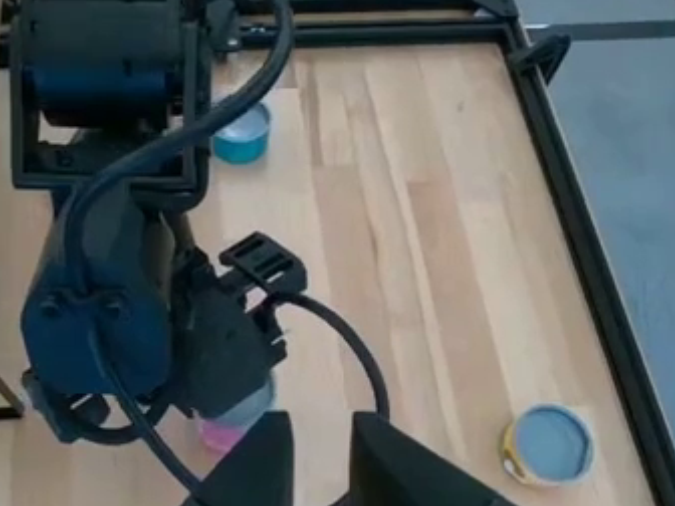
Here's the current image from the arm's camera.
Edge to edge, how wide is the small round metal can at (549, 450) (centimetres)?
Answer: 7.0 centimetres.
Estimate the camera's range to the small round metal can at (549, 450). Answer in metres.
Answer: 0.520 metres.
